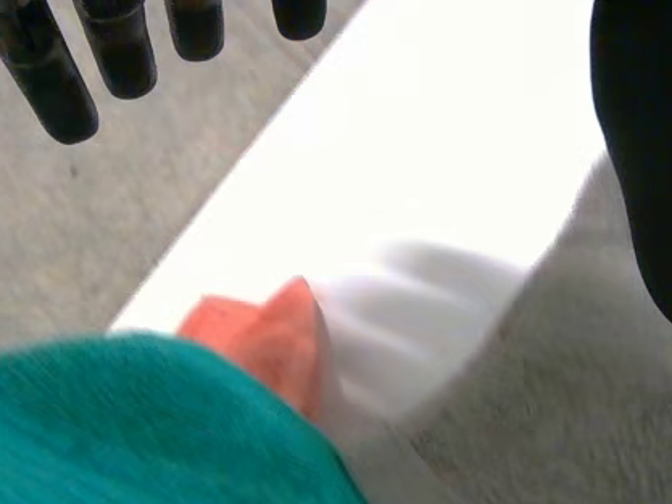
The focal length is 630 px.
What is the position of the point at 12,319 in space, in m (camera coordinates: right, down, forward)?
(-0.262, 0.055, 0.500)

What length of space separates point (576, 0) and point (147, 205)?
36.7 cm

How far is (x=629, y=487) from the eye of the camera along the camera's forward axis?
0.142 meters

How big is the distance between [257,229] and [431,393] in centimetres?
23.6

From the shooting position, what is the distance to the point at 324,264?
0.313 m

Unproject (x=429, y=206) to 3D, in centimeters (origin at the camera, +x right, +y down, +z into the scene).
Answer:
(4.0, -1.9, 27.6)

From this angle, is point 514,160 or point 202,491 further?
point 514,160

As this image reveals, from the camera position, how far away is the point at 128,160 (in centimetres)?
52.2

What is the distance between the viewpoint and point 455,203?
265mm

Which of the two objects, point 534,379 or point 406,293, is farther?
point 406,293

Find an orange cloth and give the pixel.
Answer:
[269, 340]

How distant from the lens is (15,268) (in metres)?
0.496

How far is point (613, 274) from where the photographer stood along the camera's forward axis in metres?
0.184

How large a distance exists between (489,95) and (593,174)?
0.102 m

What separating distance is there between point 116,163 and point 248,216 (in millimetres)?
149

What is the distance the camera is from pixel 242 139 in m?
0.563

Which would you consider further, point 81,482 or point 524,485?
point 524,485

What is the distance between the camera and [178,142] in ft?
1.767
